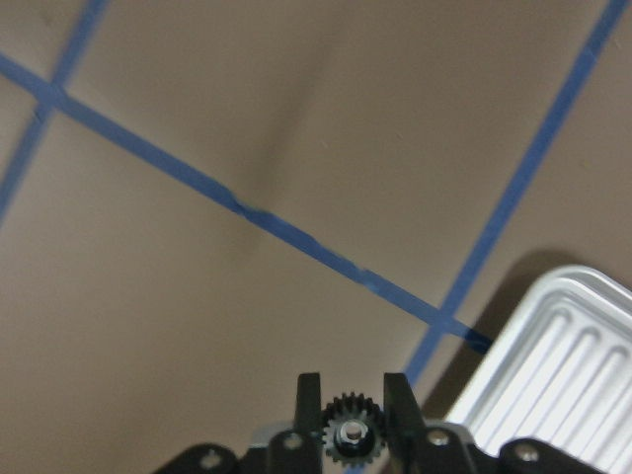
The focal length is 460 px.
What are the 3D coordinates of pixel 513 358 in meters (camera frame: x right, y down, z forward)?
(0.110, 0.069, 0.259)

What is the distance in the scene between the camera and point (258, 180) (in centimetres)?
24.9

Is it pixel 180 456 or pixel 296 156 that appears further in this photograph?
pixel 296 156

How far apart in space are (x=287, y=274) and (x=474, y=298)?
0.105 metres

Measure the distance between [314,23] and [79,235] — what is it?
0.171 m

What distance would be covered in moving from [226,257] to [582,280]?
19.6 centimetres

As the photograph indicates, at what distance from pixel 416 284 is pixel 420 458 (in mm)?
154

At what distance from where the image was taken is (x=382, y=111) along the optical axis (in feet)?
0.808

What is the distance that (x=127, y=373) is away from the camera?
0.849ft

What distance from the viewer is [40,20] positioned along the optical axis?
24.0 centimetres

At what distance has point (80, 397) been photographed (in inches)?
10.22

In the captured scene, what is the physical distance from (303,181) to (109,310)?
0.130m

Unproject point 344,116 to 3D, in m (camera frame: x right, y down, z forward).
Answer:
(0.014, -0.065, 0.246)

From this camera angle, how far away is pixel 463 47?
0.798 feet

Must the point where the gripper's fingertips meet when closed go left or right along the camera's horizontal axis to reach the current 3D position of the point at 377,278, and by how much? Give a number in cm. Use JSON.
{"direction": "right", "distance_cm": 2.1}

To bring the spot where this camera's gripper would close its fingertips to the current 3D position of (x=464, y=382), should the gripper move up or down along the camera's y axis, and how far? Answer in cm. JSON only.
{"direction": "down", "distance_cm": 2.5}

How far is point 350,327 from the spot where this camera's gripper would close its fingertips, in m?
0.098

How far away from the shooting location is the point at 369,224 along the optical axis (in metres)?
0.252

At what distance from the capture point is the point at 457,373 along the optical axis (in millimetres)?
261

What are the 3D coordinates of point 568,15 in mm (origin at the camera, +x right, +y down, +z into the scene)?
(133, -118, 242)

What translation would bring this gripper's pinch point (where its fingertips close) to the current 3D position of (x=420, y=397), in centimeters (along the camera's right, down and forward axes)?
(4.6, 3.4, 10.2)

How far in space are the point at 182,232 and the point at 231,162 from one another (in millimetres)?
47

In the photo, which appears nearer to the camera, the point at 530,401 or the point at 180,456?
the point at 180,456

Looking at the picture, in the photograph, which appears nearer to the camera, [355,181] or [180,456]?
[180,456]

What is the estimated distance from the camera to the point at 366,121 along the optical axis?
24.7 centimetres
